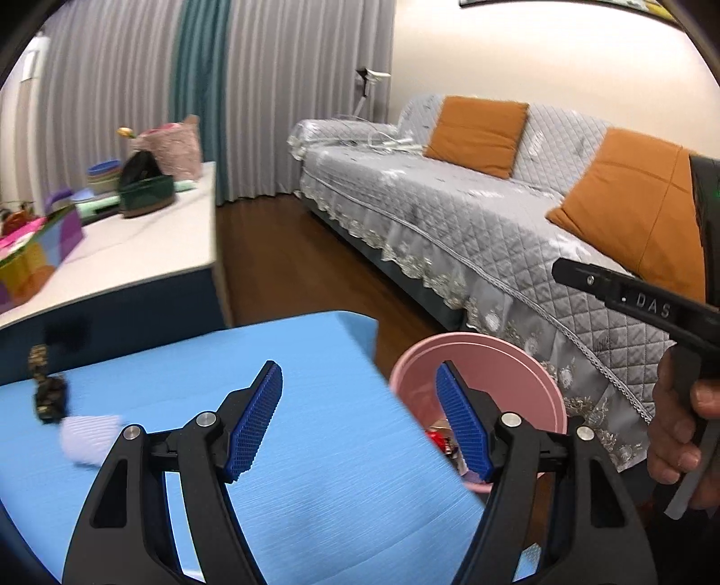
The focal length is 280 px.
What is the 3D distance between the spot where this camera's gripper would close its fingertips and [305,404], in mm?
146

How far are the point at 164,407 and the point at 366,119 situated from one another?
7.317 ft

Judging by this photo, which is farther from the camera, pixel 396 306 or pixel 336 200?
pixel 336 200

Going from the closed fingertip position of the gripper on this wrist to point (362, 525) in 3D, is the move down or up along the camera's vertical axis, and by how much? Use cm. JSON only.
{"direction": "down", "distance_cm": 13.9}

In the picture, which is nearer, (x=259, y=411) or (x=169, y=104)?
(x=259, y=411)

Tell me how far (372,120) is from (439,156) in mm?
1012

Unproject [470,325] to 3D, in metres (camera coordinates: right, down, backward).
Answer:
(0.255, 0.073, -0.609)

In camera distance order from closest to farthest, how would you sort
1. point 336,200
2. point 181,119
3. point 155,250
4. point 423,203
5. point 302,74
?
point 155,250
point 423,203
point 336,200
point 181,119
point 302,74

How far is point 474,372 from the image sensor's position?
413mm

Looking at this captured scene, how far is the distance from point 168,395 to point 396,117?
2.308 metres

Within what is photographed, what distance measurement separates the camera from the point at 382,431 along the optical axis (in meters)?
0.228

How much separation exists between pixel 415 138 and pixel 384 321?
4.195 ft

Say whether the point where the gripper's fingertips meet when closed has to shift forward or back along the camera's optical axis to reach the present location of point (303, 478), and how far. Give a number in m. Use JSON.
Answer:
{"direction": "forward", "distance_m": 0.053}

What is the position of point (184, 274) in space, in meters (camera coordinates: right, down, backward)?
(-0.188, -0.020, -0.253)

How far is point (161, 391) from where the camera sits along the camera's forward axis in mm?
225

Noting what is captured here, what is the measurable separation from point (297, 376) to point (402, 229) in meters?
0.616

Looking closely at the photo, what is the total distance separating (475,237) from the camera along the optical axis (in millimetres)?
568

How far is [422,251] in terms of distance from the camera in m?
0.734

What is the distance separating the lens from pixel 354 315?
1.449 ft

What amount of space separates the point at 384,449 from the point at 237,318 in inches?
28.27

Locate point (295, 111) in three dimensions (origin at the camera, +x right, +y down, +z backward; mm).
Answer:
(-486, -1362, -1714)

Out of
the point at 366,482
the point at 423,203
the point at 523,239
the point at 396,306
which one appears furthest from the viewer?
the point at 396,306

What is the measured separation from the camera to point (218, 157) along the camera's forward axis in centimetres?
160.7

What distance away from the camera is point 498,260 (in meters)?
0.524

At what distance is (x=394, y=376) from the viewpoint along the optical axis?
32.2 centimetres

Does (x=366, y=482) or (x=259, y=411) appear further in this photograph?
(x=366, y=482)

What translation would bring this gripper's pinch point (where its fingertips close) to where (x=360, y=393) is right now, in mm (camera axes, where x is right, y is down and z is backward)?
(0, 64, -133)
